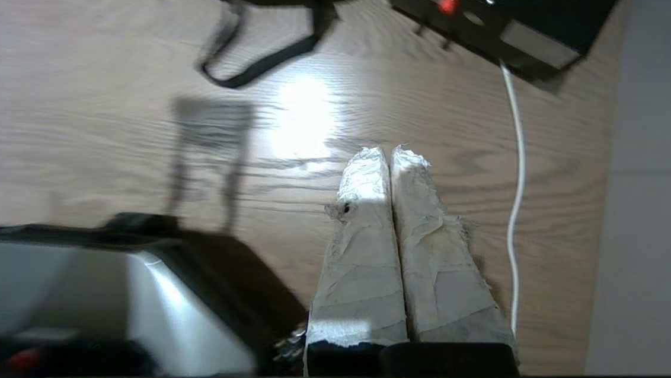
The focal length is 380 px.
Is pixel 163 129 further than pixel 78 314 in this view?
Yes

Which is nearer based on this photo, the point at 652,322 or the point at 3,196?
the point at 652,322

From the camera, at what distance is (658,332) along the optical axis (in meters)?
0.451

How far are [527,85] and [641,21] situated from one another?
0.578 ft

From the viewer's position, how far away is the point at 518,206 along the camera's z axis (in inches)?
22.77

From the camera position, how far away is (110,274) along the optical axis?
37.3cm

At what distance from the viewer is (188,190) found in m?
0.627

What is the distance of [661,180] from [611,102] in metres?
0.158

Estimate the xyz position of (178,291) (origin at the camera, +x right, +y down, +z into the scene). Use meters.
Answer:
(-0.149, 0.098, 0.371)

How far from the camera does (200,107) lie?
0.620 meters

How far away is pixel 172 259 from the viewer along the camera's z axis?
1.282 feet

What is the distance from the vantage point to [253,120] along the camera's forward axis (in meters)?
0.615

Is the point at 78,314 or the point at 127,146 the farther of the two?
the point at 127,146

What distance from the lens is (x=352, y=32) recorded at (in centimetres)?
59.9

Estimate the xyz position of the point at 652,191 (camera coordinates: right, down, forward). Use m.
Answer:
(0.423, 0.004, 0.480)

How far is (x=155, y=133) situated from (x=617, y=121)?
72.7cm

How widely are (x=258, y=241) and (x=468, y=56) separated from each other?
44.5 cm

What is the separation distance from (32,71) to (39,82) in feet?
0.072

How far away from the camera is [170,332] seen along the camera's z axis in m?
0.371

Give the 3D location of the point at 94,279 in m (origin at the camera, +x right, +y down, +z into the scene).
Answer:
(-0.229, 0.087, 0.374)

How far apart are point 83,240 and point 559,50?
57.3cm
